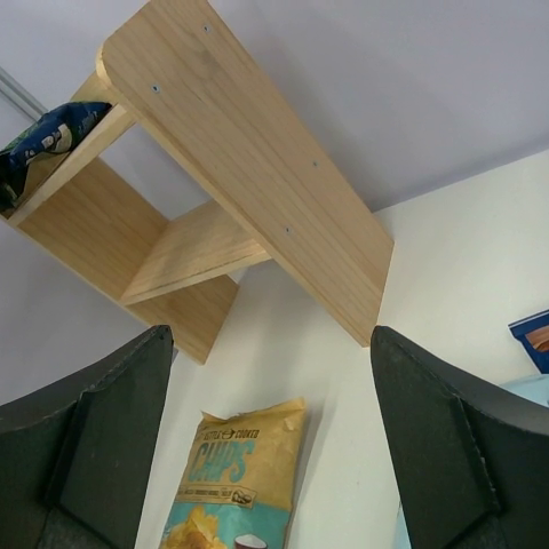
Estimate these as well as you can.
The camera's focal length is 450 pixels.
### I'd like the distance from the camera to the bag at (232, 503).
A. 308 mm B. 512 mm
B

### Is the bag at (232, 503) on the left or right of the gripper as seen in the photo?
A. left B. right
A

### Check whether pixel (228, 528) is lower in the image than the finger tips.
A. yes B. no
A

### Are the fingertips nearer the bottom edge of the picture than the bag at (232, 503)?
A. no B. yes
A

